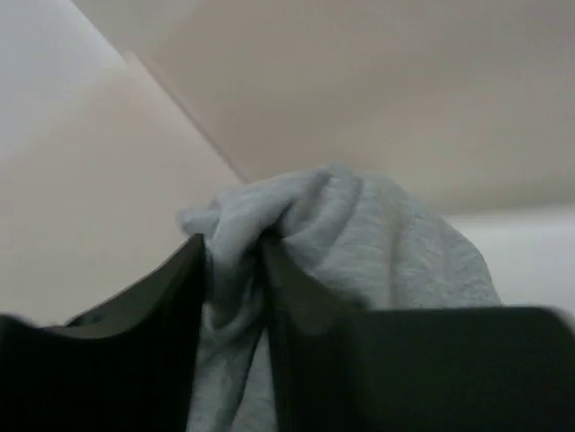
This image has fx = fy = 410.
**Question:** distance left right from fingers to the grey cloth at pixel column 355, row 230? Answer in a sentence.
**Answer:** I need to move sideways to line up with the grey cloth, and the move is 41 mm right.

